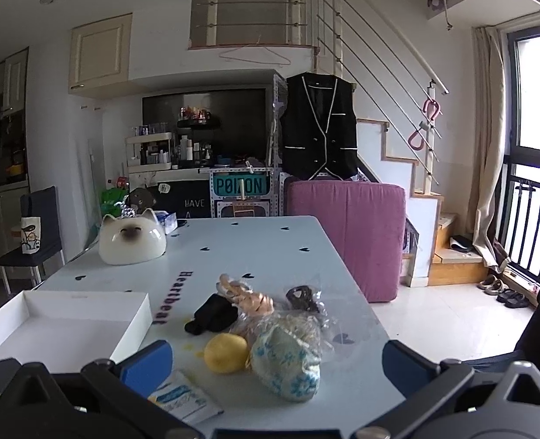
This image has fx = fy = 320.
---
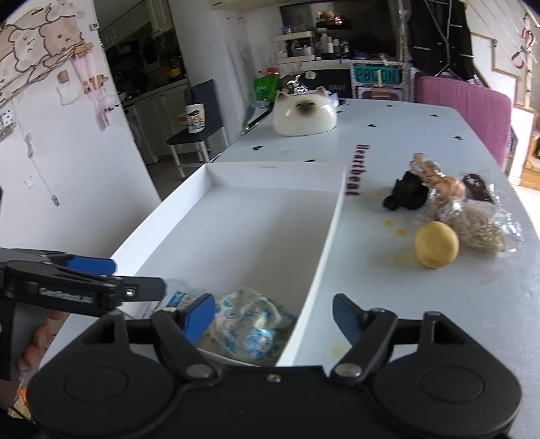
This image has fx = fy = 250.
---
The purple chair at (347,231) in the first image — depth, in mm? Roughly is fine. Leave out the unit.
1891
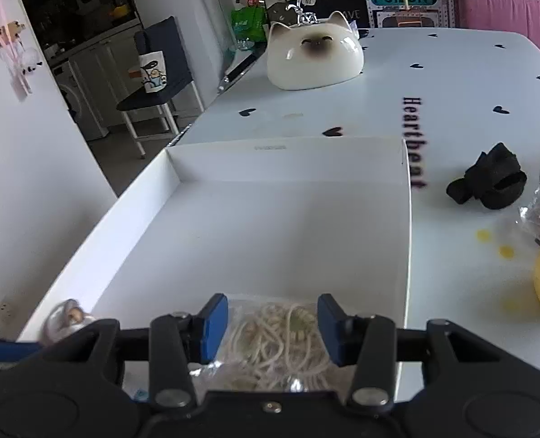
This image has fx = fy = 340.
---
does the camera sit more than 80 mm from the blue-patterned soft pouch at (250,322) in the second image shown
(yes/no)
yes
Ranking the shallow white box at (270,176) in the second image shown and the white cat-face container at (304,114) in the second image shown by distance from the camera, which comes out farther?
white cat-face container
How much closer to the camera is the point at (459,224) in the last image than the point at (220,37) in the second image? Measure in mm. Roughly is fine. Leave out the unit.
1420
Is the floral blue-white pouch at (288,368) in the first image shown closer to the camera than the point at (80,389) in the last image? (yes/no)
no
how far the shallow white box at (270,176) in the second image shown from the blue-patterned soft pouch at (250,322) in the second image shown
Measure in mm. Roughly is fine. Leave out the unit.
291
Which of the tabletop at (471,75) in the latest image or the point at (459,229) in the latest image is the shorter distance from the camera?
point at (459,229) in the latest image
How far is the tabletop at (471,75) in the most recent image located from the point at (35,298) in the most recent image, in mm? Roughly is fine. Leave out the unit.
1483
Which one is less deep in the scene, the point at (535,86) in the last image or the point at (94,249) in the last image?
point at (94,249) in the last image
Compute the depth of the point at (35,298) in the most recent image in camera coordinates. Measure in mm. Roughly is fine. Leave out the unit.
1043
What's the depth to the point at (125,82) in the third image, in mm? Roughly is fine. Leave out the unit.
2226
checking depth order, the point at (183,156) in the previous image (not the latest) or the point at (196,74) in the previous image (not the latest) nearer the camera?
point at (196,74) in the previous image (not the latest)
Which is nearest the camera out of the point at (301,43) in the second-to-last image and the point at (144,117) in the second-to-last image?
point at (301,43) in the second-to-last image
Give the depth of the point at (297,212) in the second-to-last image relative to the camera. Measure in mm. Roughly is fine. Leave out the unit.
380
